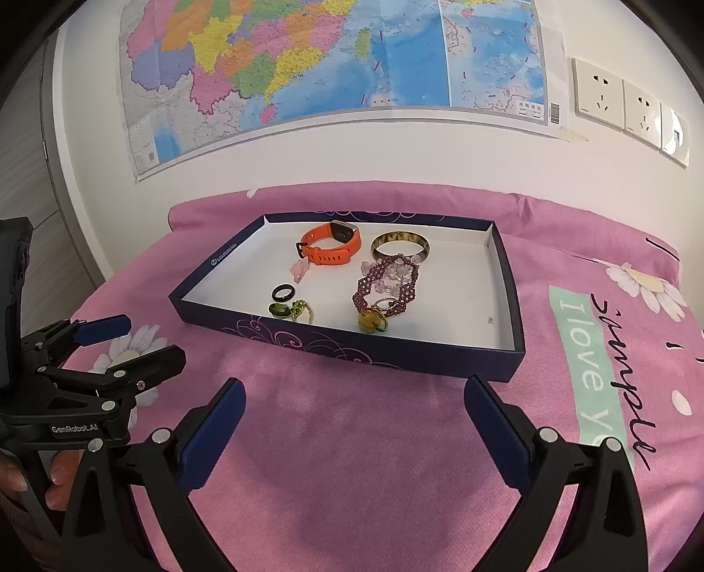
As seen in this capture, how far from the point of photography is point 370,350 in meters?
0.169

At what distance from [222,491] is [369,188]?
0.382m

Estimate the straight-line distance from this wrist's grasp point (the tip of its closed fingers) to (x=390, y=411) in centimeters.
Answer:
3.9

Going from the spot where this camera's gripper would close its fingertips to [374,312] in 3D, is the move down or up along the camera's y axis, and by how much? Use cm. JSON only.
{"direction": "up", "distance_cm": 3.0}

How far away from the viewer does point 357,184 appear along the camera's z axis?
1.210 feet

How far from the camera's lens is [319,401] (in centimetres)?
15.7

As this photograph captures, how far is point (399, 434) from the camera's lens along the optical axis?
0.136 m

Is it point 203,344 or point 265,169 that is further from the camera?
point 265,169

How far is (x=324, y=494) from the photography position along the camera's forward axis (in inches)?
4.46

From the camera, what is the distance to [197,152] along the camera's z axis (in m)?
0.418

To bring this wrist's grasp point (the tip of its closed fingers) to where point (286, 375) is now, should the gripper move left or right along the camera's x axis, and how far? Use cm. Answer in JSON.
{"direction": "left", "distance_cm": 4.7}

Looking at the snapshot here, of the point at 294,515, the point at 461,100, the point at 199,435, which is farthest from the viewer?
the point at 461,100

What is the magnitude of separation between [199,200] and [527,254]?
0.594 m

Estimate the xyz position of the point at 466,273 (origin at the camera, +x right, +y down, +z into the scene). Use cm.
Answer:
(10.7, -2.9, 24.2)

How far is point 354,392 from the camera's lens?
0.163 metres

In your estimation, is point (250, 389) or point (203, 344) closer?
point (250, 389)

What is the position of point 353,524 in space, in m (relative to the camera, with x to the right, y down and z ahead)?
(0.000, 0.107, 0.100)

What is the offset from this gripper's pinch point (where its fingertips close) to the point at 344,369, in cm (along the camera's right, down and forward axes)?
(-0.7, 0.7, 4.9)

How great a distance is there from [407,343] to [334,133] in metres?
0.333

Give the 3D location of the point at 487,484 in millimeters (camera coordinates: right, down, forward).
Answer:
(68, 91, 103)

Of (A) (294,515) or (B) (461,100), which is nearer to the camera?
(A) (294,515)

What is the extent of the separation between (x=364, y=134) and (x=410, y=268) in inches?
9.14

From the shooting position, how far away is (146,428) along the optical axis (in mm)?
145

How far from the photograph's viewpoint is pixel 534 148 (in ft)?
0.834

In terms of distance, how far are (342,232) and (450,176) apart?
0.583 feet

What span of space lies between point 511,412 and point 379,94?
37.8cm

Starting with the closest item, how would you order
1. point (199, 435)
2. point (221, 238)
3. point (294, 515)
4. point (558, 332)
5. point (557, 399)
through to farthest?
point (199, 435)
point (294, 515)
point (557, 399)
point (558, 332)
point (221, 238)
